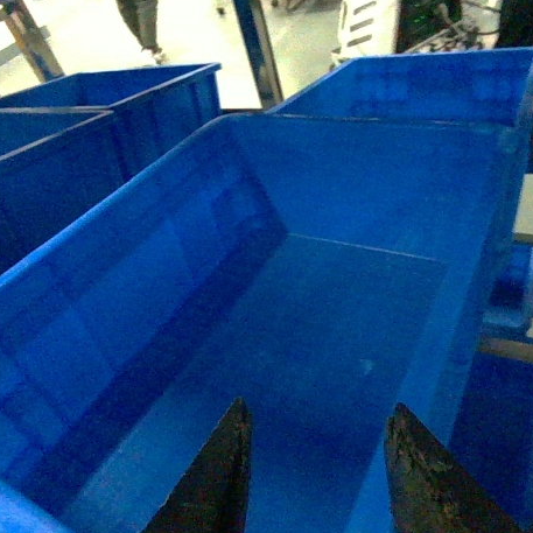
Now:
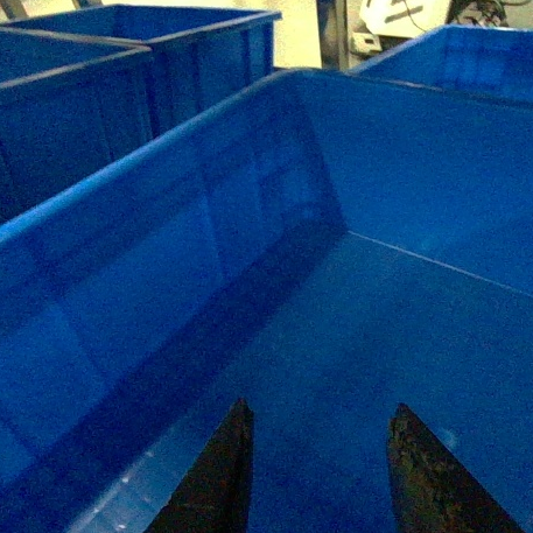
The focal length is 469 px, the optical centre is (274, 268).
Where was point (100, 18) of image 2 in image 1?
[65, 88]
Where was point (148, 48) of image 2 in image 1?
[111, 111]
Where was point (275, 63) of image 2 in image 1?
[222, 106]
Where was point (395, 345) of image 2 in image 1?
[328, 309]
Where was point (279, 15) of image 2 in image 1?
[219, 66]
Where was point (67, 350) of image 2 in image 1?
[82, 341]
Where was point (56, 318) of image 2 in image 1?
[72, 318]
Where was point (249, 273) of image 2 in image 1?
[214, 276]
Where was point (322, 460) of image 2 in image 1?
[279, 394]
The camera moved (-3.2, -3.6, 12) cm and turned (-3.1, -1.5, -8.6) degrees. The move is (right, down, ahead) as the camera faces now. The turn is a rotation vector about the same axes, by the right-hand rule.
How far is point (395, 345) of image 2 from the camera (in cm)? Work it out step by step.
Same point in image 1: (328, 309)
Lens distortion: small
Without the rotation = (328, 309) rotated by (3.1, 1.5, 8.6) degrees = (335, 292)
Parallax in x = 335 − 395 = -60 px
Pixels from centre = 335 − 274 = 61 px
Depth = (focal length × move right − pixels from centre × move ahead) / parallax = (469 × (-3.2) − 61 × 12) / (-60) = (-1500.8 − 732) / (-60) = -2232.8 / (-60) = 37.2 cm
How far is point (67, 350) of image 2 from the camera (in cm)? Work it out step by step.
Same point in image 1: (82, 341)
Lens distortion: small
Without the rotation = (82, 341) rotated by (3.1, 1.5, 8.6) degrees = (90, 287)
Parallax in y = 287 − 350 = -63 px
Pixels from centre = 287 − 268 = 19 px
Depth = (focal length × move down − pixels from centre × move ahead) / parallax = (469 × (-3.6) − 19 × 12) / (-63) = (-1688.4 − 228) / (-63) = -1916.4 / (-63) = 30.4 cm
